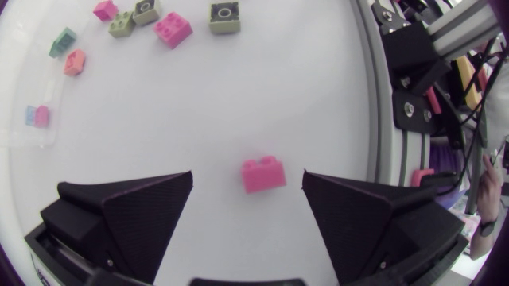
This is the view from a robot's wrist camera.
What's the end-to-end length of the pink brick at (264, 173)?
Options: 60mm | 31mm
31mm

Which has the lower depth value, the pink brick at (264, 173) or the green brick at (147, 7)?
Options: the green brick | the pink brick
the pink brick

